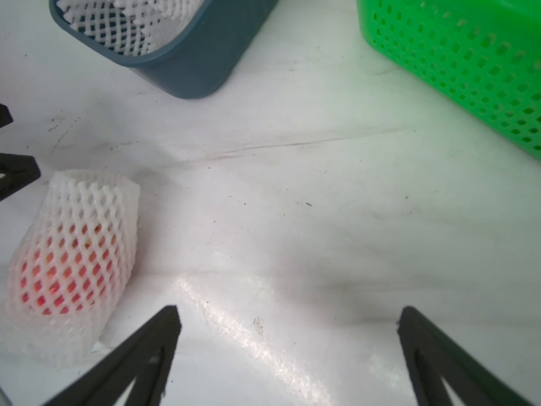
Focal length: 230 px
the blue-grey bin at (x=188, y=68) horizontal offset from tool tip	0.079 meters left.
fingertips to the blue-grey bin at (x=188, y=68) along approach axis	0.134 meters.
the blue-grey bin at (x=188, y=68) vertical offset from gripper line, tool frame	0.091 meters up.
